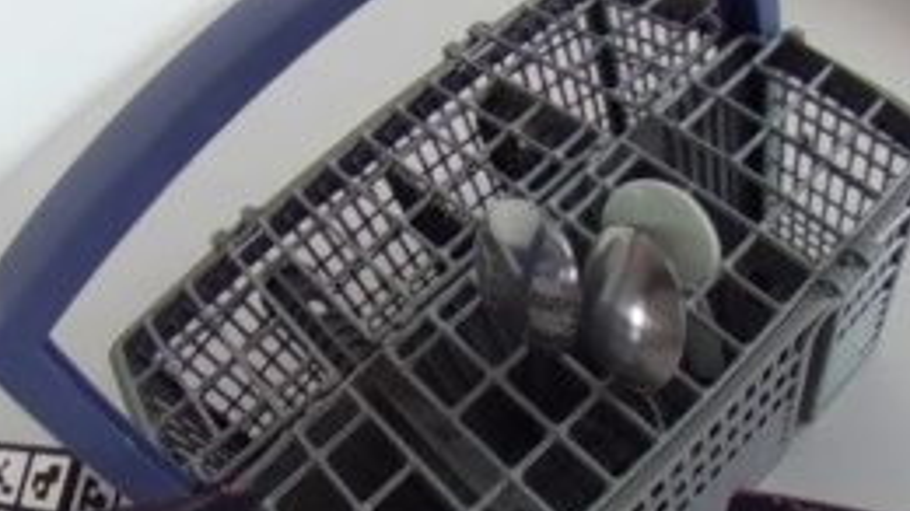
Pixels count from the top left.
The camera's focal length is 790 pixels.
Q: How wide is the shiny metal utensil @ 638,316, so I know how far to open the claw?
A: 0.021 m
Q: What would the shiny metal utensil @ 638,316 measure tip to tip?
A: 0.033 m
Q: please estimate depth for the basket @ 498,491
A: 0.172 m
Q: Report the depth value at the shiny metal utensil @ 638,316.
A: 0.161 m
